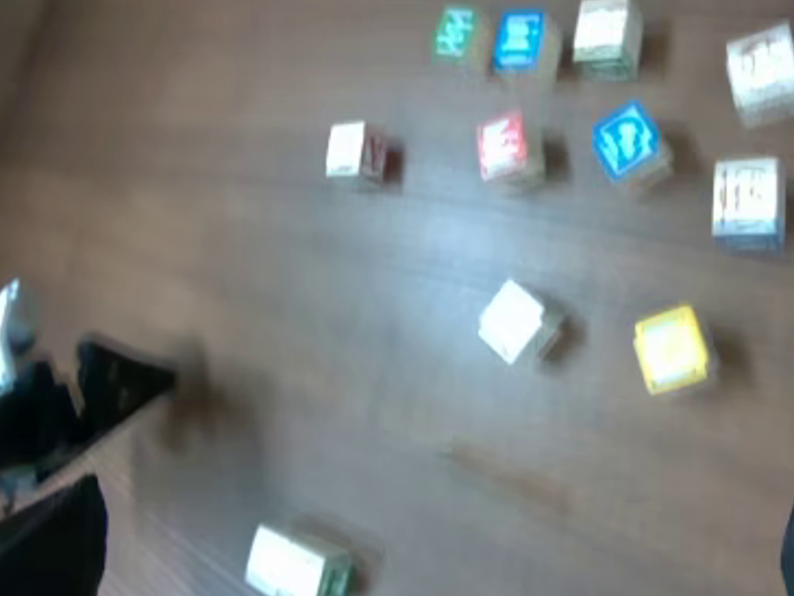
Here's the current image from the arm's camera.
1. If I put my fingers on the right side of the red cube at (507, 144), from the camera's view, are they between the red cube at (507, 144) and the whitish double block at (303, 570)?
(a) yes (b) no
b
2. Sweeping your gaze from the left side of the picture, which of the whitish double block at (303, 570) or the red cube at (507, 144) would you notice earlier?
(a) the red cube (b) the whitish double block
b
3. In a left-right mirrored copy of this photo, which side shows the yellow cube at (671, 351), right or left?
(a) left (b) right
a
